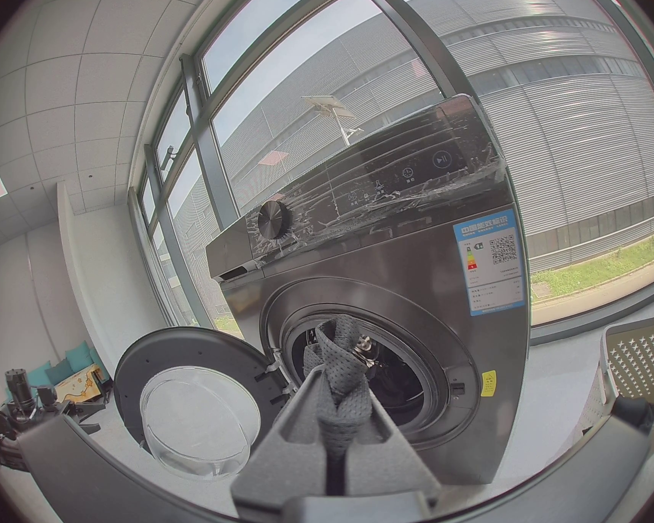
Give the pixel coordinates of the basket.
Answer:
(644, 366)

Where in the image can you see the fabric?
(337, 398)

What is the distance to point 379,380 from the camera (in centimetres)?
44.7

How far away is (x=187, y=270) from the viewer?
2.220m

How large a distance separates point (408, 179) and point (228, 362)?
0.473m

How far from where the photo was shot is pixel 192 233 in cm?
191.4

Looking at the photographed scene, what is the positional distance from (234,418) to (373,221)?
45.3cm

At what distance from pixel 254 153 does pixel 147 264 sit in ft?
10.167

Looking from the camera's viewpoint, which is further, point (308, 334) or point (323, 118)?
point (323, 118)

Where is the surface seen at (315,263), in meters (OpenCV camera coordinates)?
(-0.016, 0.002, 0.283)

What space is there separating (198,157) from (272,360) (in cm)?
153.8

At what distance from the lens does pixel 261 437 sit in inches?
15.05

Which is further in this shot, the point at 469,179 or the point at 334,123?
the point at 334,123

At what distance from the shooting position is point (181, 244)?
218.9cm

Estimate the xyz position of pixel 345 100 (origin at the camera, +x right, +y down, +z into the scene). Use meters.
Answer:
(0.089, -0.788, 0.800)

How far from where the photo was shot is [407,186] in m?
0.186

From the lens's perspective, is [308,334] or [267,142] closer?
[308,334]

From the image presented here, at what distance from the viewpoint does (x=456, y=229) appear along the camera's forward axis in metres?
0.180

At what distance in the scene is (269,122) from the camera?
1.056 metres
